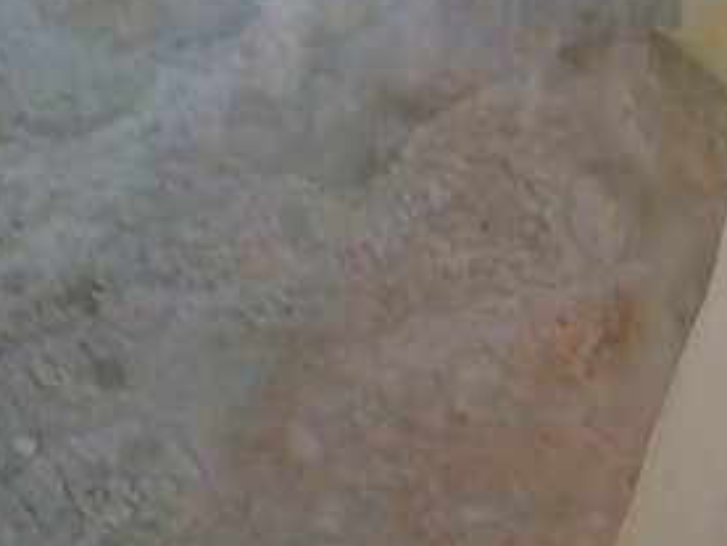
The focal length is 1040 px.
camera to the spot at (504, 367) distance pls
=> Approximately 7.7 inches
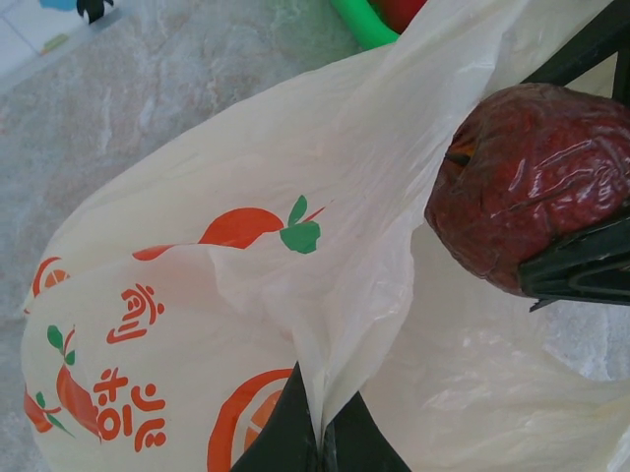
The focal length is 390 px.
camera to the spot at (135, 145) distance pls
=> Approximately 14.9 inches
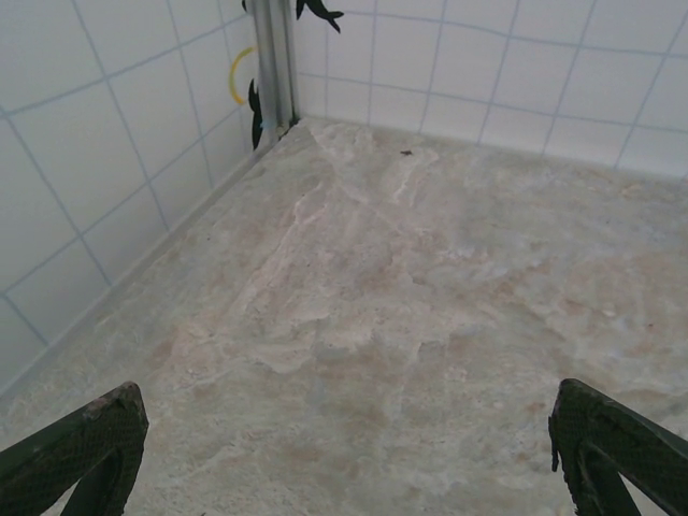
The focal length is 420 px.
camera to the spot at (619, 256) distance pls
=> Approximately 13.8 inches
